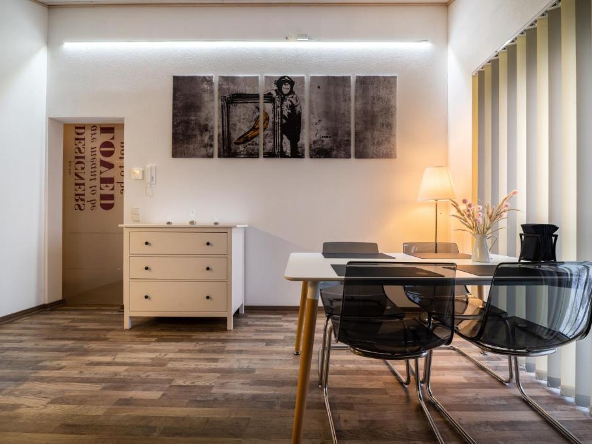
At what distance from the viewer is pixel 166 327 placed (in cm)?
316

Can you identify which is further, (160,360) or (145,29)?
(145,29)

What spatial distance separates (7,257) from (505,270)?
4.30 m

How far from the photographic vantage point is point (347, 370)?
2.21 m

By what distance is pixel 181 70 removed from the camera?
372 cm

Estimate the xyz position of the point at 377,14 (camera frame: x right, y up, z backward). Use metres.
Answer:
(0.92, 2.34, -3.62)

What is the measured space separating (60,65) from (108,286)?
2652mm

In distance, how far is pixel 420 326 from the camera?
1.41m

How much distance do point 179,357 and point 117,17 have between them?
3.76 meters

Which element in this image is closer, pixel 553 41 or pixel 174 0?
pixel 553 41

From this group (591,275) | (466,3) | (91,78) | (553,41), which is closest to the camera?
(591,275)

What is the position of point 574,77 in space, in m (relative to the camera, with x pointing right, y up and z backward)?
(1.62, 0.84, -1.84)

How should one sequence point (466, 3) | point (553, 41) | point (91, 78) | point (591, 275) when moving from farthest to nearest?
point (91, 78), point (466, 3), point (553, 41), point (591, 275)

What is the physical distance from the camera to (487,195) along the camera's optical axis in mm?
2712

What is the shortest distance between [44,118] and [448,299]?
4.54m

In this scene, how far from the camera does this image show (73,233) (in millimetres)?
4130

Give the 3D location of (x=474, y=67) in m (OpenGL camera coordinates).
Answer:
(1.68, 1.45, -3.00)

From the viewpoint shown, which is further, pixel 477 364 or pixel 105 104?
pixel 105 104

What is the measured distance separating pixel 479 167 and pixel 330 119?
5.30 ft

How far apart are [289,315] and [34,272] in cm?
287

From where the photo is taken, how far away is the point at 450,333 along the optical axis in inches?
54.9

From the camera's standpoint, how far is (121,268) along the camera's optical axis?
4.15 meters

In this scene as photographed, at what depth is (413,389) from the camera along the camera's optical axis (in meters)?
1.97
